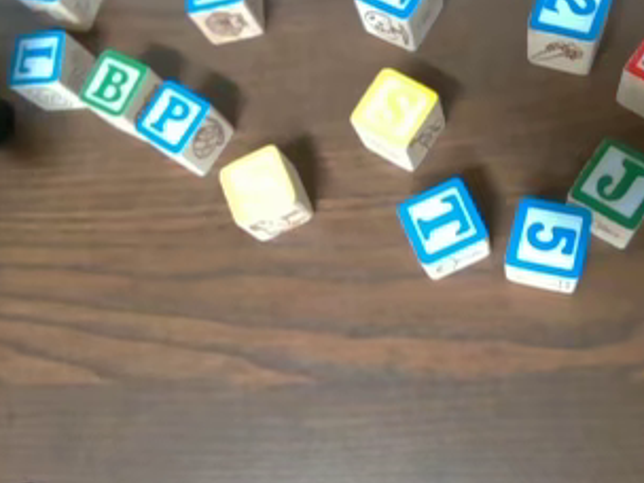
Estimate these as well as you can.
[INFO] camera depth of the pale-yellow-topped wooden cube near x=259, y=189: 31.5 cm
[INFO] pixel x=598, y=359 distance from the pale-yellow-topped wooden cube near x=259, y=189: 16.6 cm
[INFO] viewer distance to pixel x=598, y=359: 28.4 cm
